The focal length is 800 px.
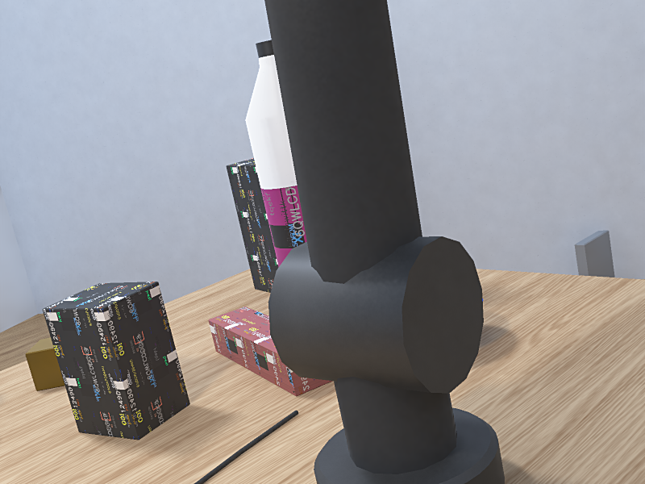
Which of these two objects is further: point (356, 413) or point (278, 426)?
point (278, 426)

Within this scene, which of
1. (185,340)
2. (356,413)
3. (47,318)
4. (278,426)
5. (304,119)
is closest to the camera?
(304,119)

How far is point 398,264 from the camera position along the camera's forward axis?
1.453ft

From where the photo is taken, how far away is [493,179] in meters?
3.589

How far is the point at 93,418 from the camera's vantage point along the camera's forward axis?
71.4cm

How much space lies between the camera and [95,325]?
26.53 inches

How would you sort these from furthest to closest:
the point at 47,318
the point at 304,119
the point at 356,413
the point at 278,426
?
the point at 47,318
the point at 278,426
the point at 356,413
the point at 304,119

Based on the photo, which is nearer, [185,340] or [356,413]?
[356,413]

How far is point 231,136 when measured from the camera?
161.53 inches

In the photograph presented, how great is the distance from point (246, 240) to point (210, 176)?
3216mm

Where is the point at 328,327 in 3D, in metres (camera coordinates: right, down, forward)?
(0.003, 0.049, 0.461)

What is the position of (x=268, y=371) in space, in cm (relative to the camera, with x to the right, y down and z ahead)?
(-5.0, 12.1, 75.0)

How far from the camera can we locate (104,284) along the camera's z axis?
0.750 meters

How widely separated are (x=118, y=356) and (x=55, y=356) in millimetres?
218

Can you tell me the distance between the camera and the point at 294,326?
0.477m

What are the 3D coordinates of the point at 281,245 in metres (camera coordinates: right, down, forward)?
(-0.046, 0.004, 0.902)

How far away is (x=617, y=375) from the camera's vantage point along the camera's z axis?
0.623m

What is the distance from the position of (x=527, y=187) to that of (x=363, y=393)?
3200mm

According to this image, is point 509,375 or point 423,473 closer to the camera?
point 423,473

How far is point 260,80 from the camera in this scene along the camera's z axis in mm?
876

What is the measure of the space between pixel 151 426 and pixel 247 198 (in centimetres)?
39.8

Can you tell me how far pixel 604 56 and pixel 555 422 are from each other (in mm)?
2979

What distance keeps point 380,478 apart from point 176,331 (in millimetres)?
545
